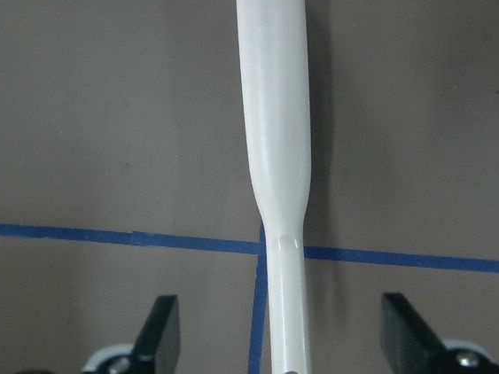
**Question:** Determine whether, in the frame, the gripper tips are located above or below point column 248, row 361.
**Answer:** above

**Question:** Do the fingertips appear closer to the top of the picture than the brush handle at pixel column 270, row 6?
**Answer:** no

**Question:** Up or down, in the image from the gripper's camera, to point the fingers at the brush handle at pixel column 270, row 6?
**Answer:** up

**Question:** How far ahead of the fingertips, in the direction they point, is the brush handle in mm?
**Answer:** 82

